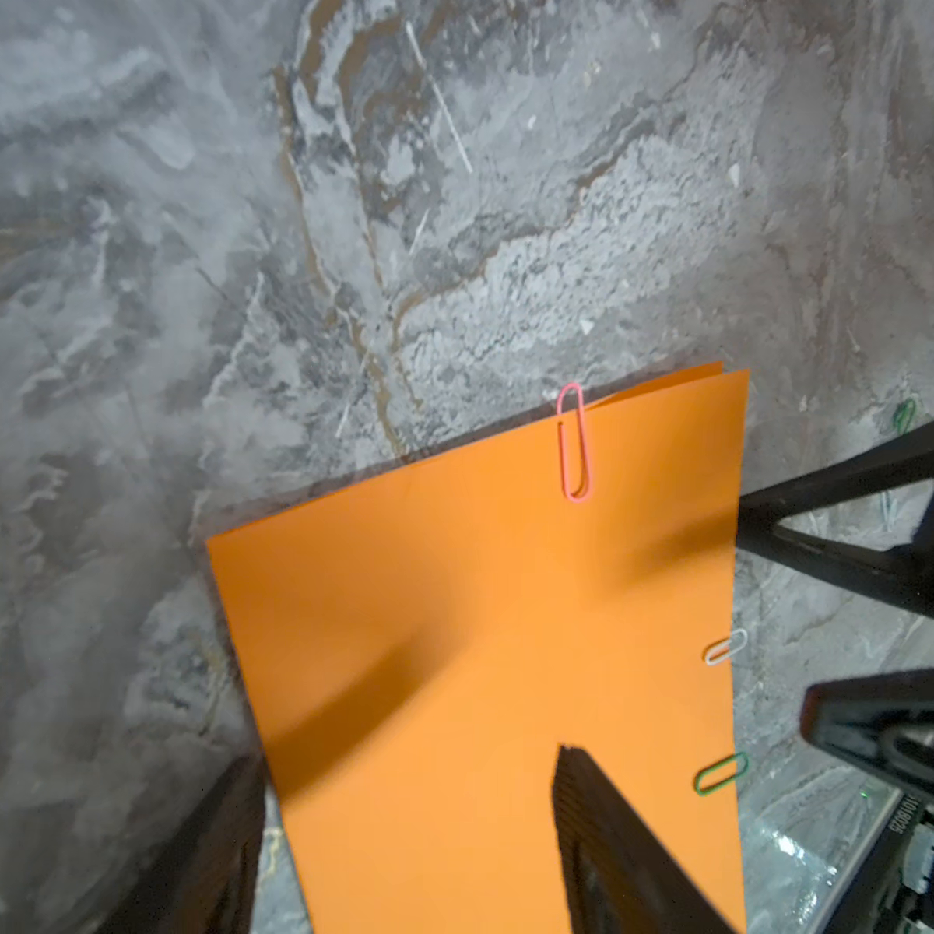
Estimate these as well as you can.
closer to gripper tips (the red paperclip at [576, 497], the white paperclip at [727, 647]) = the red paperclip
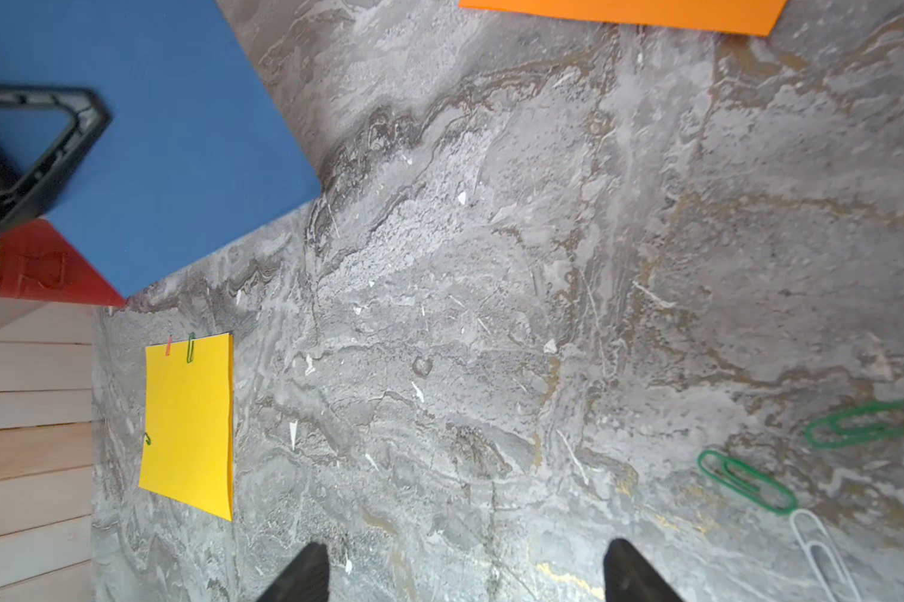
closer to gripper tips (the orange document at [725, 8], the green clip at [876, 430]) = the green clip
